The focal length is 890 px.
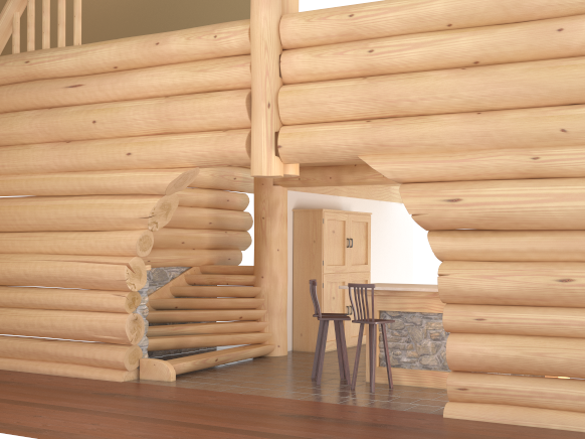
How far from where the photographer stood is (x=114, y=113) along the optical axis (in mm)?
11787

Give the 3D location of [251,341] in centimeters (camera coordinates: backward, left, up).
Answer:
(-1404, 64, -193)

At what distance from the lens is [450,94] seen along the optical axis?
937 cm

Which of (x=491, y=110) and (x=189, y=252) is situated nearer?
(x=491, y=110)

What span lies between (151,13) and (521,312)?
9.03 meters

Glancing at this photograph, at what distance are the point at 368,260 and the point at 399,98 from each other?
695 cm

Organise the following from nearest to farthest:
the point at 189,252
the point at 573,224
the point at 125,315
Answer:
1. the point at 573,224
2. the point at 125,315
3. the point at 189,252

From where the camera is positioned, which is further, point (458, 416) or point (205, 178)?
point (205, 178)

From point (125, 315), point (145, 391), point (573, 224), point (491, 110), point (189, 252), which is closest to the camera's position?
point (573, 224)

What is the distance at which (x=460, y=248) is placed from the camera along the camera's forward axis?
9.32m

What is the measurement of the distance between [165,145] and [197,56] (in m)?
1.18

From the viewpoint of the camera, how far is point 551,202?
8690 mm

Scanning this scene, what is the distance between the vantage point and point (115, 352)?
11706 mm

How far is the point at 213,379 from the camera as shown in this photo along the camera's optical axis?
1184 cm

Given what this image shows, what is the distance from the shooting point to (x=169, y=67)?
37.6 ft

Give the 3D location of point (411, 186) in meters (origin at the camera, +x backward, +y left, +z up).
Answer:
(-9.60, -1.29, 0.35)

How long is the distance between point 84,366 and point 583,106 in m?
7.24

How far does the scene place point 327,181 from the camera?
13969mm

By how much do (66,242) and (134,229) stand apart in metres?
1.14

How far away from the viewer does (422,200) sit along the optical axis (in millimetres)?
9414

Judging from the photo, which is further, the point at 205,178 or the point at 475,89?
the point at 205,178

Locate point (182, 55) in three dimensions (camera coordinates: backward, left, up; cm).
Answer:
(-1136, 138, 205)

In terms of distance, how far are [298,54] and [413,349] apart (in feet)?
13.1
